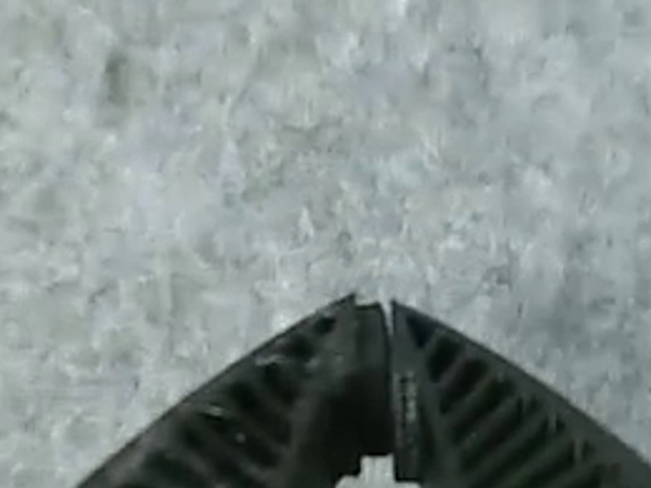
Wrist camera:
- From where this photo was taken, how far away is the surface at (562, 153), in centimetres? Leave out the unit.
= 19.4
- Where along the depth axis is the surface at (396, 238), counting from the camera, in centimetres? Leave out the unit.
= 19.2
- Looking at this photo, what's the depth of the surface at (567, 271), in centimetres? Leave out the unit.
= 18.7
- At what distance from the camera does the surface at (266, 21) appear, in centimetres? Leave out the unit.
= 20.8
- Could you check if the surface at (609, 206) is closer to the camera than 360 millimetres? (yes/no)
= Yes.
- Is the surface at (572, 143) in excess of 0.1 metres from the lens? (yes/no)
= Yes.
